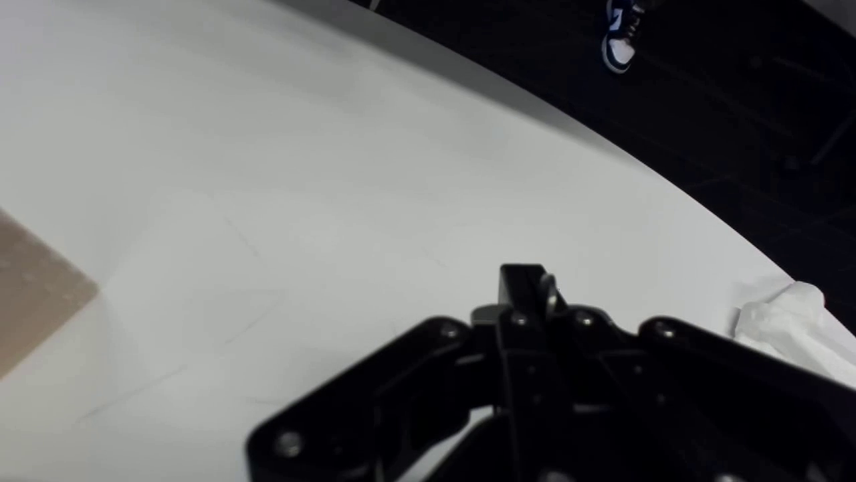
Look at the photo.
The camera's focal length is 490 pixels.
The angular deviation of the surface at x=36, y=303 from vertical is 0°.
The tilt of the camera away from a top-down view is 28°.
